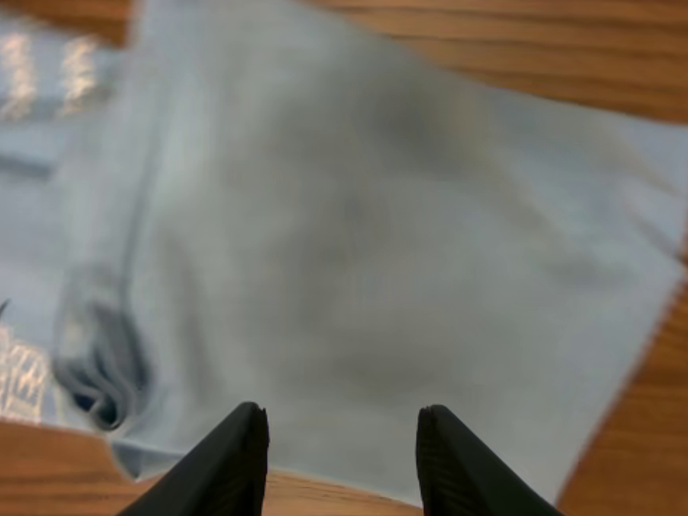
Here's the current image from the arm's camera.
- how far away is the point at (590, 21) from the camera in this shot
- about 16.4cm
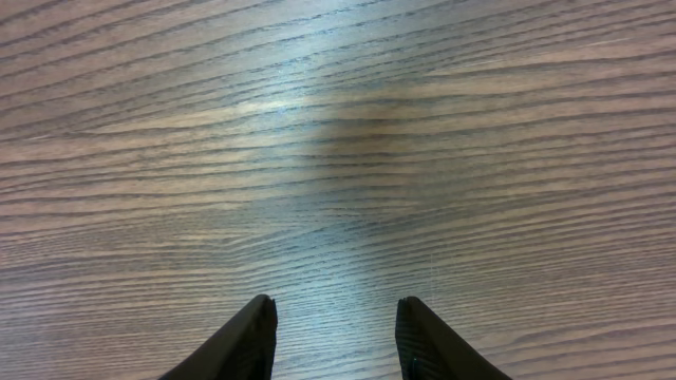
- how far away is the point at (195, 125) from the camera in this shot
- about 17.8cm
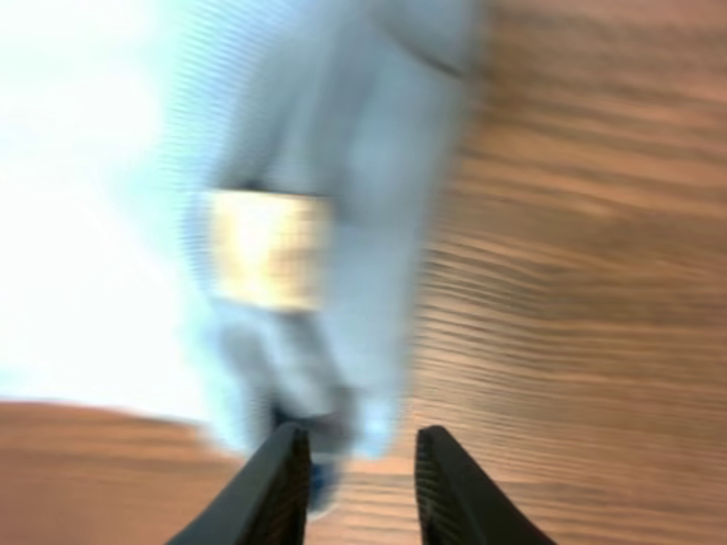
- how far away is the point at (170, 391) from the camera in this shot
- about 19.7cm
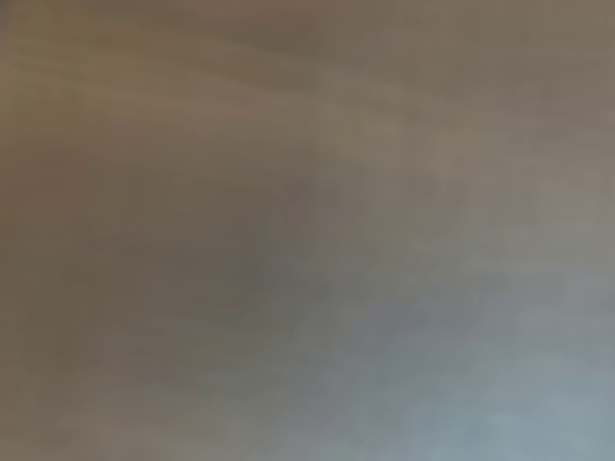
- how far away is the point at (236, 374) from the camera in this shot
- about 33.8cm
